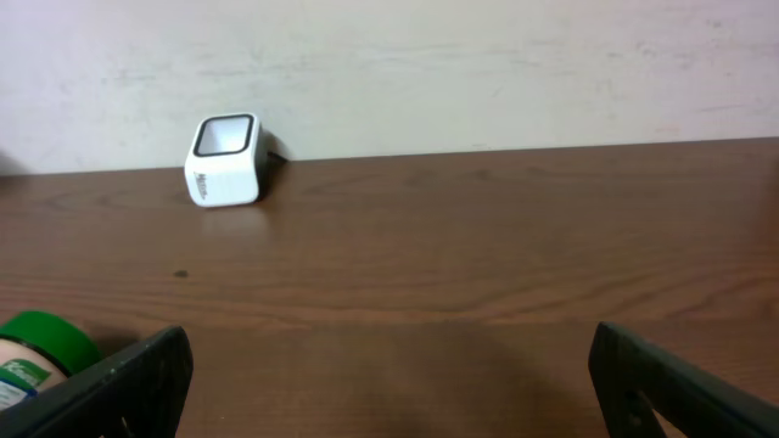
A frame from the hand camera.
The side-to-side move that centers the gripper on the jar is 0.216 meters to the left.
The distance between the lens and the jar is 0.248 meters.
